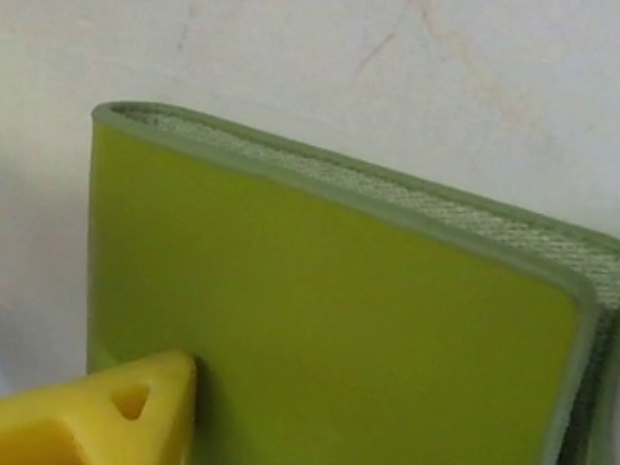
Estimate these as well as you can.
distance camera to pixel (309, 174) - 0.098 m.
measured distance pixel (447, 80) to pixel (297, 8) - 0.024 m.
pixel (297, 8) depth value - 0.100 m.
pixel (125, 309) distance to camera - 0.112 m.
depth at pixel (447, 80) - 0.088 m.
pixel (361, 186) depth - 0.094 m.
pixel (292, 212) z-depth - 0.089 m.
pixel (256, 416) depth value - 0.098 m.
